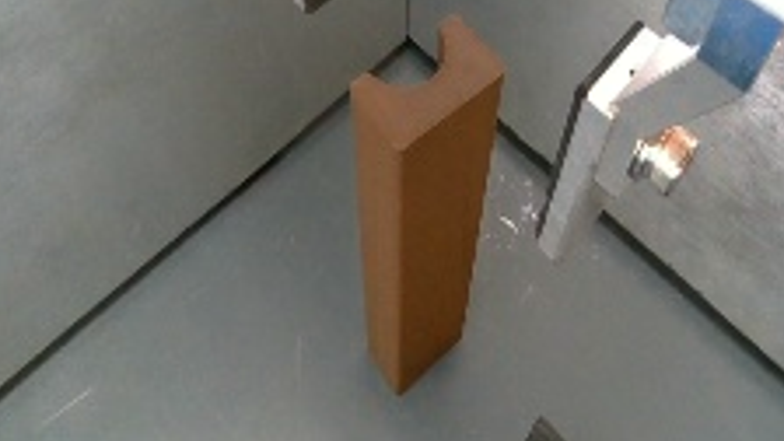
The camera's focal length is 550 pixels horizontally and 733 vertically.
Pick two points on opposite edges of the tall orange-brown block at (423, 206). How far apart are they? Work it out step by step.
Real size: about 5.1 cm
Edge pixels: (358, 206), (481, 206)
Size in the image = 481 - 358 = 123 px
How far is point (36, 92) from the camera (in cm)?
28.9
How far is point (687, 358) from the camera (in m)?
0.30
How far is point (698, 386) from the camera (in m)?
0.29
